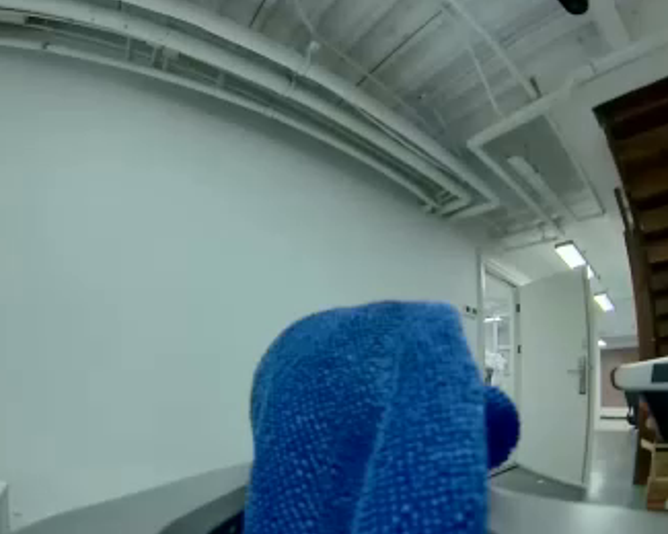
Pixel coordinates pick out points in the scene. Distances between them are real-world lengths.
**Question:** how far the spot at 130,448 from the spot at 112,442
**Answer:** 0.08m

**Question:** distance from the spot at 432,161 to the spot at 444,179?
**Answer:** 0.17m

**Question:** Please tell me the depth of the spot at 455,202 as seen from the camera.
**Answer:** 2.37m

